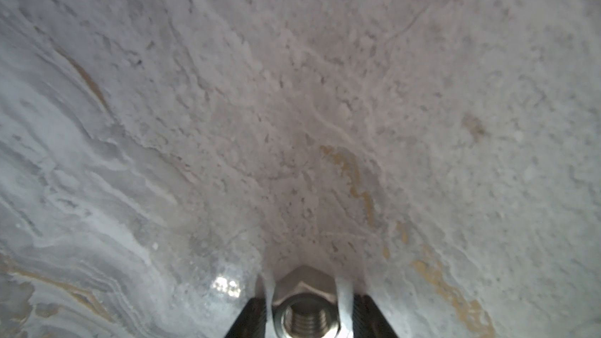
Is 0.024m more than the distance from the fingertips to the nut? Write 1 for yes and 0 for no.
1
